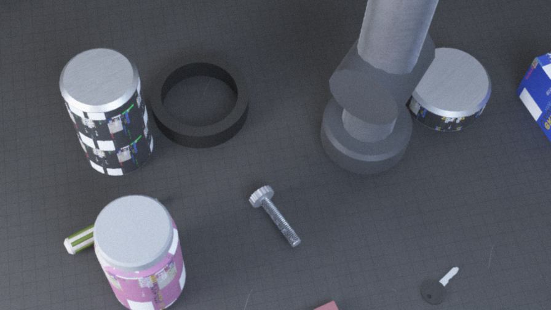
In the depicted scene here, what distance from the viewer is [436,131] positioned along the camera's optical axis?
75.6 centimetres

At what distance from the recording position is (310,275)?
2.225ft

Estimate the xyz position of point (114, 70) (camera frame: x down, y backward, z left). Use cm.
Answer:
(-7.1, -63.1, 13.6)

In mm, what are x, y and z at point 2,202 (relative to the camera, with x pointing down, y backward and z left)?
(44, -702, 256)

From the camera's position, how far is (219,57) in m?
0.76

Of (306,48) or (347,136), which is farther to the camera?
(306,48)

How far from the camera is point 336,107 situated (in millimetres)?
725

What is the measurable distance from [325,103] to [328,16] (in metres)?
0.11

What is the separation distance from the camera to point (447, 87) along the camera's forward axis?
2.430 ft

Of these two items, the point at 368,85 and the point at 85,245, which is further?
the point at 85,245

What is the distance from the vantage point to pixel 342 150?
70.5 centimetres

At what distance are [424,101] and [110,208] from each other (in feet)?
1.07

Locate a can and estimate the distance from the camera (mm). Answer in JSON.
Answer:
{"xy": [451, 91], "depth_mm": 738}

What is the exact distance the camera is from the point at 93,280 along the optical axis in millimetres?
669

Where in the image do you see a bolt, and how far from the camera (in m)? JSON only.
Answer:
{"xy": [275, 214], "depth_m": 0.688}

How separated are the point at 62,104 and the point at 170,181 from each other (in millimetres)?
142

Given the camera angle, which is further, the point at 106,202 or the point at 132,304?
the point at 106,202

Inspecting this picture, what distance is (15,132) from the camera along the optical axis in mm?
738
